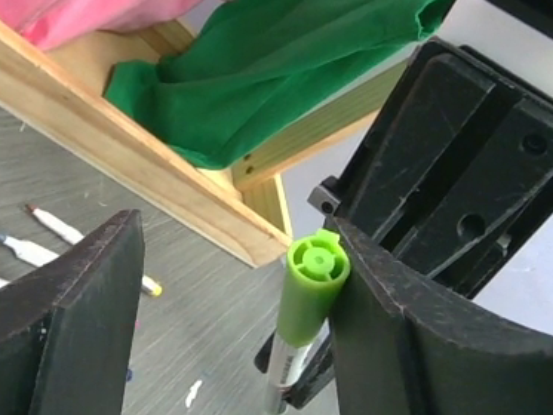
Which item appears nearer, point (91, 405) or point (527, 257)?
point (91, 405)

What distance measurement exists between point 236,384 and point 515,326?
474 mm

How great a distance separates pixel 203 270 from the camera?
56.2cm

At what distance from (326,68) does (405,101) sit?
27.3cm

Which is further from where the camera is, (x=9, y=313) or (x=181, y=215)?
(x=181, y=215)

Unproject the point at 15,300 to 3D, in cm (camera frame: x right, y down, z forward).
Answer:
(-4.0, 1.4, 8.7)

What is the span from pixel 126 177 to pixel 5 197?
0.13 meters

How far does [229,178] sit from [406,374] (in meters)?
0.61

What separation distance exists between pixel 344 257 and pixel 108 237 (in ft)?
0.16

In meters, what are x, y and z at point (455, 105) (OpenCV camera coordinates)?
(0.059, -0.034, 0.193)

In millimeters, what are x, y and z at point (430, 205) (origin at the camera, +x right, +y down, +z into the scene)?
(53, -1, 204)

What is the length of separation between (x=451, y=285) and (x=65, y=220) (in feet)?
0.97

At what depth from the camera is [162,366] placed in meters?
0.45

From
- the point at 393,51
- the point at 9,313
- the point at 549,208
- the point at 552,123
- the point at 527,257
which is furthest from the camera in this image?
the point at 527,257

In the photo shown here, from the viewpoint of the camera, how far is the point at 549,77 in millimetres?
194

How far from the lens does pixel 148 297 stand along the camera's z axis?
47.1 centimetres

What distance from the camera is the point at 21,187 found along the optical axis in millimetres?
394

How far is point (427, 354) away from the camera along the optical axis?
0.07 meters

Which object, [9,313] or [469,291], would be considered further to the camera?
[469,291]

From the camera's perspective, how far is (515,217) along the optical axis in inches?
8.12

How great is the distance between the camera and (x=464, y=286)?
0.23 meters

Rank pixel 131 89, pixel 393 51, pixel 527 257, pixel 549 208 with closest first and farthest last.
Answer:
pixel 549 208 < pixel 393 51 < pixel 131 89 < pixel 527 257

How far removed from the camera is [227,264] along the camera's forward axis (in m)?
0.61
